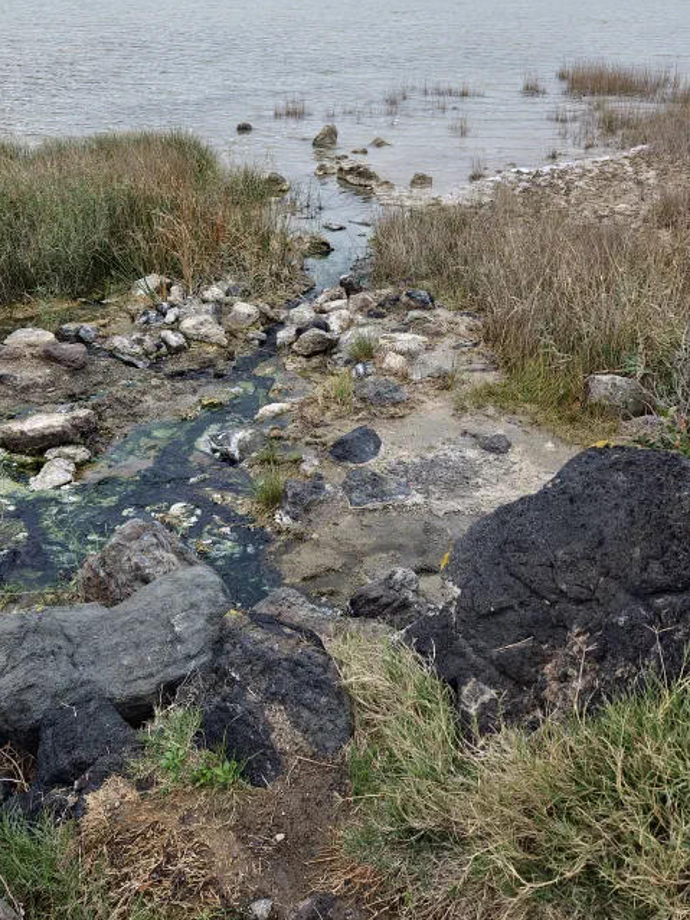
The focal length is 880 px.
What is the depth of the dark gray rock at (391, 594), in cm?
435.0
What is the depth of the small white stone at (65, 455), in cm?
613.7
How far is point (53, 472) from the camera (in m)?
5.906
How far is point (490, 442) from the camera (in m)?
5.961
